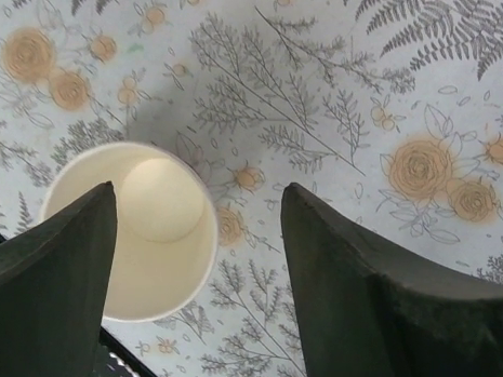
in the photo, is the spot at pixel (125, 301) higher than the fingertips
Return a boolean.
false
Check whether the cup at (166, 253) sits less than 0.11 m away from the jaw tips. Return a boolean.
false
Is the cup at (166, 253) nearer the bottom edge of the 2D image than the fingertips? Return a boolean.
true
